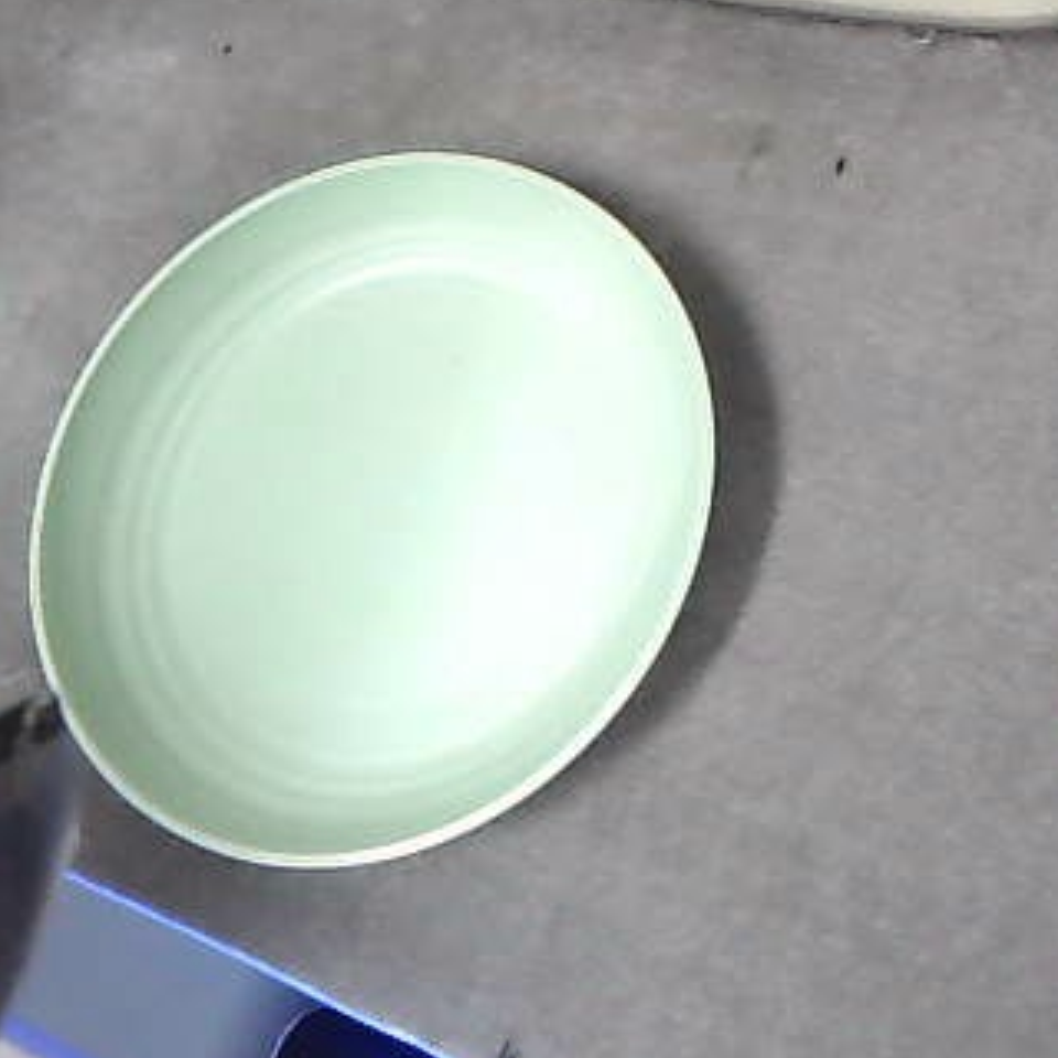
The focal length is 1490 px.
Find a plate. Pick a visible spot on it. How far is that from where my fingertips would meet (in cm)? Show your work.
Where the fingertips would meet: pixel (600, 735), depth ≈ 13.4 cm
Plate: pixel (378, 487), depth ≈ 41.6 cm
Ahead = object depth − fingertip depth = 41.6 − 13.4 = 28.2 cm
Right of the fingertips ≈ -6.2 cm
Down from the fingertips ≈ -1.5 cm
Total distance = √(ahead² + right² + down²) = √(28.2² + (-6.2)² + (-1.5)²) = 28.9 cm
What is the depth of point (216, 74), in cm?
49.5
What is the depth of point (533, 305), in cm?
41.8
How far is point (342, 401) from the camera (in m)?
0.43
